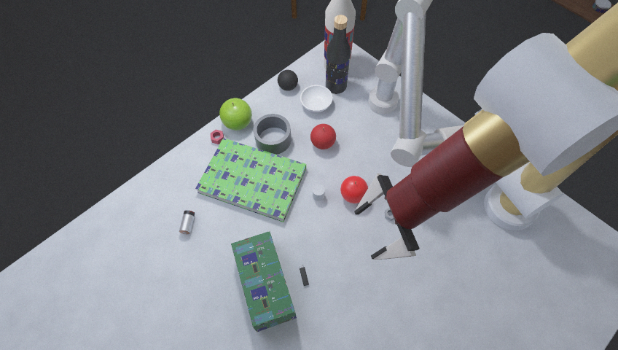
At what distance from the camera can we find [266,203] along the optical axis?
0.978 m

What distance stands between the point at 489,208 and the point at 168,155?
31.18 inches

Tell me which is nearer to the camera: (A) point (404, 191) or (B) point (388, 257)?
(A) point (404, 191)

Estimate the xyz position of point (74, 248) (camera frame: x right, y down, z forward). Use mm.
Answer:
(-535, 167, 954)

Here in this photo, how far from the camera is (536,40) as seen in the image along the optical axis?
0.369m

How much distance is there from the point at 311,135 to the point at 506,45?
1.688m

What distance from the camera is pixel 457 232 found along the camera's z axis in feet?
3.162

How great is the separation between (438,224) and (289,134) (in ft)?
1.370

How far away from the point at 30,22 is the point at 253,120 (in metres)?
2.004

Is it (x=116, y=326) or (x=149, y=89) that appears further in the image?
(x=149, y=89)

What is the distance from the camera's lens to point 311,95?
1.148 meters

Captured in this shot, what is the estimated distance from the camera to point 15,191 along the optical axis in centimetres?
184.2

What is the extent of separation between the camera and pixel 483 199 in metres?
1.002

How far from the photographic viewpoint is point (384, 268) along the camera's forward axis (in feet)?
3.034

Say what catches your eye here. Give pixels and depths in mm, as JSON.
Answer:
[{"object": "ball", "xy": [287, 80], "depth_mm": 1120}, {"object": "cylinder", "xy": [318, 192], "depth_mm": 981}, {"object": "box", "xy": [263, 281], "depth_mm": 847}, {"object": "battery", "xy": [186, 222], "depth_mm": 955}]

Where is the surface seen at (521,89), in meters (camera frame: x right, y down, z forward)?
(0.185, -0.075, 0.364)

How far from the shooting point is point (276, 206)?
3.195ft

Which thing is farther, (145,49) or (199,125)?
(145,49)
